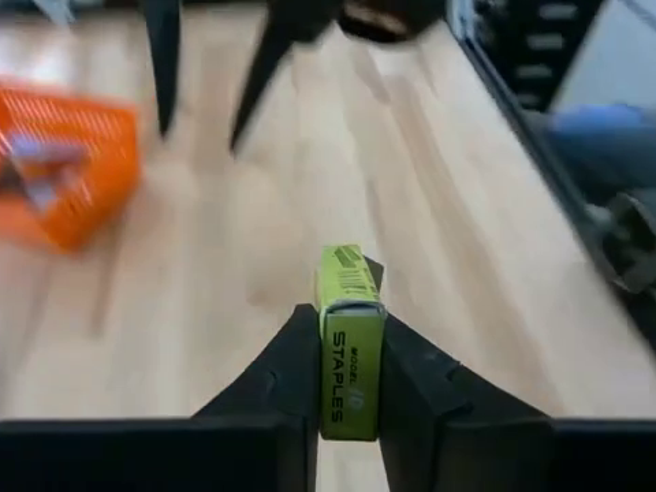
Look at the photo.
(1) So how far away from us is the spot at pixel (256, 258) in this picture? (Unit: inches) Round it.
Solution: 13 inches.
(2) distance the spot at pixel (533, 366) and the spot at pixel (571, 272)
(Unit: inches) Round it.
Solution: Around 3 inches, point to point.
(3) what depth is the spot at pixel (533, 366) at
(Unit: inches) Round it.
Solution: I'd say 11 inches.
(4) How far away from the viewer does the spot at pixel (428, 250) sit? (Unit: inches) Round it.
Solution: The spot at pixel (428, 250) sits about 13 inches away.
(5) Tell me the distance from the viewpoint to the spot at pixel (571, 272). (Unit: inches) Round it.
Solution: Around 12 inches.
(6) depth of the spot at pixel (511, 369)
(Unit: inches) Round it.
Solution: The spot at pixel (511, 369) sits about 11 inches away.
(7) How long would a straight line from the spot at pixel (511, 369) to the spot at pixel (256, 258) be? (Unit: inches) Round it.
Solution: About 7 inches.
